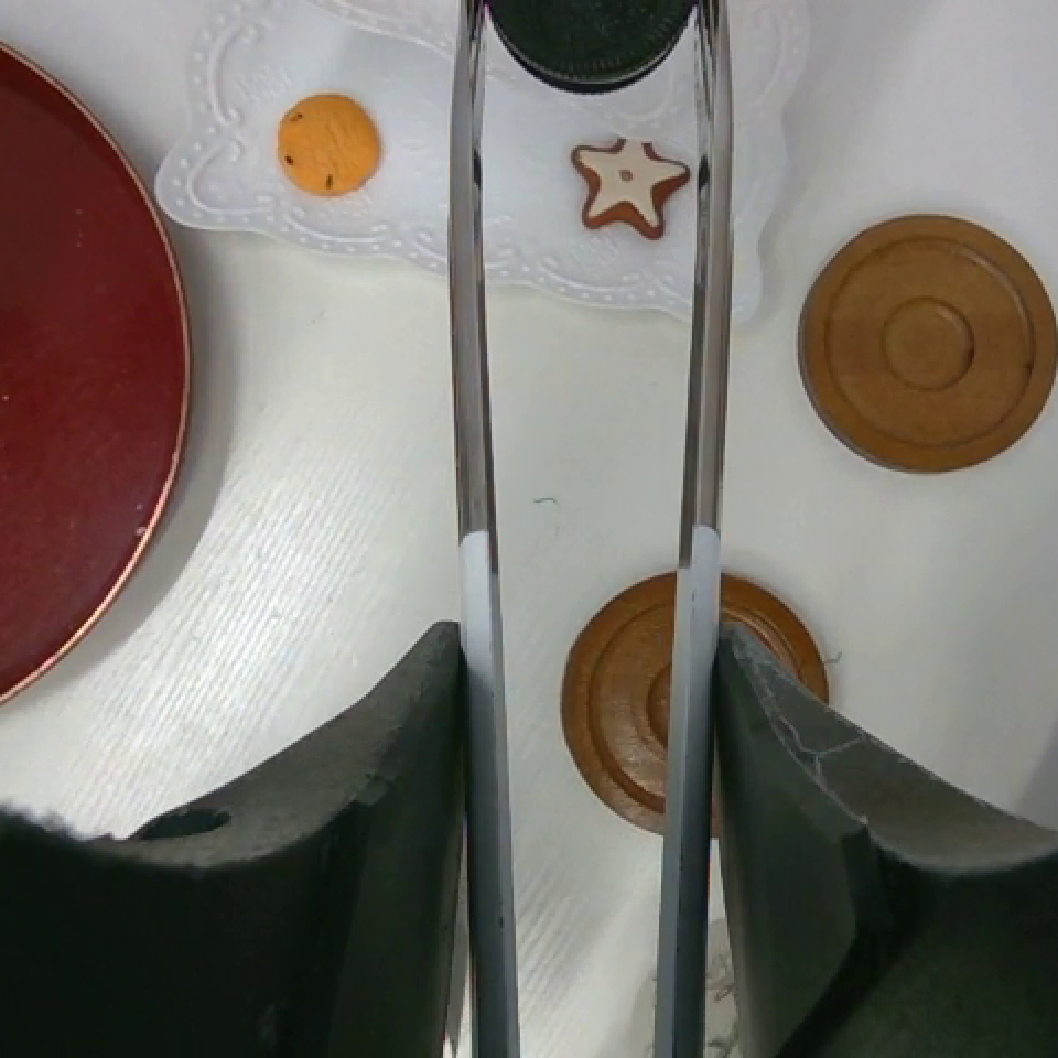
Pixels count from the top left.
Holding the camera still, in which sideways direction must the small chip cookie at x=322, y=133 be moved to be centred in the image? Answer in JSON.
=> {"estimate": "right"}
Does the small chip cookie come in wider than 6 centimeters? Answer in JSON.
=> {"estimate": false}
